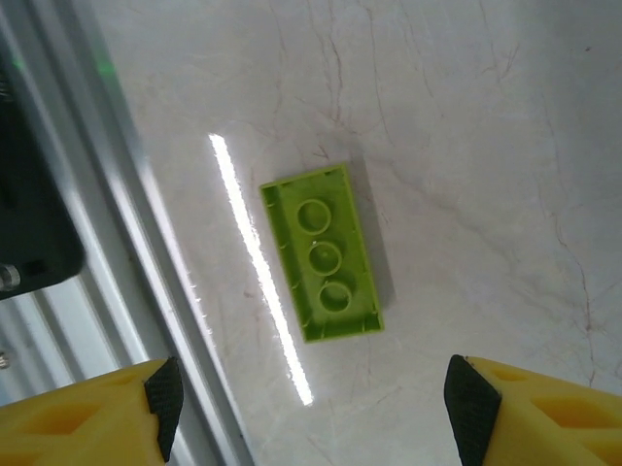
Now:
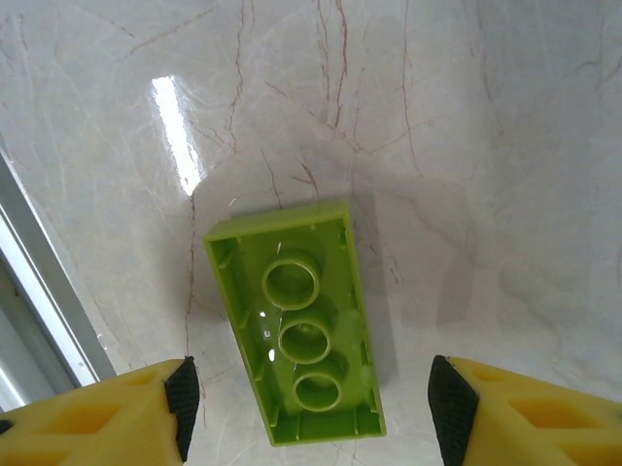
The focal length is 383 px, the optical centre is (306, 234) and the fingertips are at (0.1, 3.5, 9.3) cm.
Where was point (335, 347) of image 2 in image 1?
[345, 265]
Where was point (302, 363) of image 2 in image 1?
[323, 275]
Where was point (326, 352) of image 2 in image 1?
[338, 266]
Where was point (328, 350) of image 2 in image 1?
[340, 265]
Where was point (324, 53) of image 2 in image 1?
[328, 77]
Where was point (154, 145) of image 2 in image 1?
[229, 140]
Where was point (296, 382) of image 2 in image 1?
[320, 291]
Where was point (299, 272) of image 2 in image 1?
[318, 210]
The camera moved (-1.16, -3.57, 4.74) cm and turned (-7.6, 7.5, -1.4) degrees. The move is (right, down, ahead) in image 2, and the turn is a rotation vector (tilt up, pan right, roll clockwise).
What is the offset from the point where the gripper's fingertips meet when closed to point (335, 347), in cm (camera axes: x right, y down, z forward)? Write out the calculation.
Match in image 1: (345, 265)
Lens distortion: small
With the camera's turn undone = (345, 265) rotated by (7.6, -7.5, 1.4) degrees = (294, 214)
Parallax in y = 214 - 347 = -133 px
Pixels from centre = 214 - 234 = -20 px
Depth = (focal length · move down - pixels from centre · move ahead) / parallax = (383 · (-3.57) - (-20) · 4.74) / (-133) = (-1367.31 - (-94.8)) / (-133) = -1272.51 / (-133) = 9.6 cm
Right of the camera = (x - centre x) · depth / focal length = (335 - 306) · 9.6 / 383 = 0.7 cm
Down from the camera = (y - centre y) · depth / focal length = (347 - 234) · 9.6 / 383 = 2.8 cm
Offset = (right, down, depth) - fingertips = (0.7, 2.8, 9.6) - (0.1, 3.5, 9.3) = (0.6, -0.7, 0.3) cm
Between the fingers? maybe
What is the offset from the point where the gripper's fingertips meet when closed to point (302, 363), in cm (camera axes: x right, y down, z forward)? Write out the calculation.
Match in image 1: (323, 275)
Lens distortion: small
With the camera's turn undone = (323, 275) rotated by (7.6, -7.5, 1.4) degrees = (272, 224)
Parallax in y = 224 - 363 = -139 px
Pixels from centre = 224 - 234 = -10 px
Depth = (focal length · move down - pixels from centre · move ahead) / parallax = (383 · (-3.57) - (-10) · 4.74) / (-139) = (-1367.31 - (-47.4)) / (-139) = -1319.91 / (-139) = 9.5 cm
Right of the camera = (x - centre x) · depth / focal length = (302 - 306) · 9.5 / 383 = -0.1 cm
Down from the camera = (y - centre y) · depth / focal length = (363 - 234) · 9.5 / 383 = 3.2 cm
Offset = (right, down, depth) - fingertips = (-0.1, 3.2, 9.5) - (0.1, 3.5, 9.3) = (-0.2, -0.3, 0.2) cm
Between the fingers? yes
